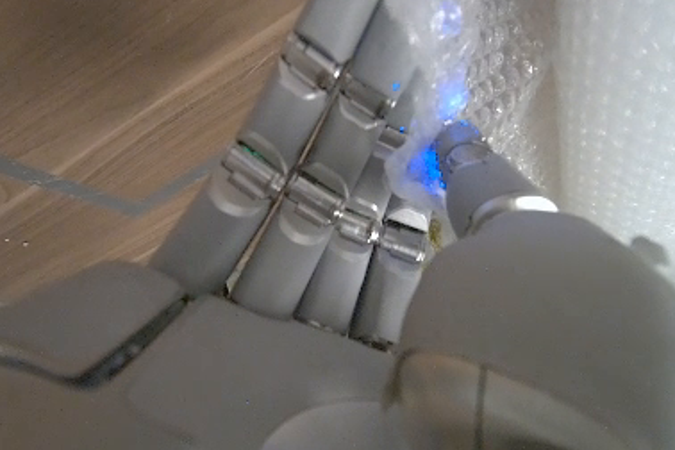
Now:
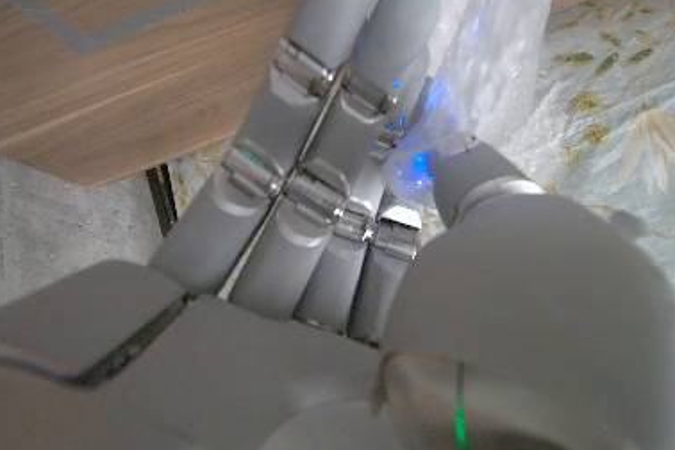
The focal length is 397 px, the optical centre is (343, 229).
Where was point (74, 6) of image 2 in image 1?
[124, 183]
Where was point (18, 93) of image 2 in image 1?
[79, 259]
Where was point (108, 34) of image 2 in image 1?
[159, 195]
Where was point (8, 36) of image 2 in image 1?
[64, 220]
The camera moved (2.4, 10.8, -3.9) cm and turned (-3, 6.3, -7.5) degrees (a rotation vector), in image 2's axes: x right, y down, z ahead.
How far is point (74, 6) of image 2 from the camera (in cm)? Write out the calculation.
Same point in image 1: (124, 183)
Lens distortion: small, but non-square pixels can throw off triangulation
Depth by eye ~ 37.2 cm
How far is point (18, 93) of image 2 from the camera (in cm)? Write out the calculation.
Same point in image 1: (79, 259)
Lens distortion: small, but non-square pixels can throw off triangulation
Depth by eye ~ 44.9 cm
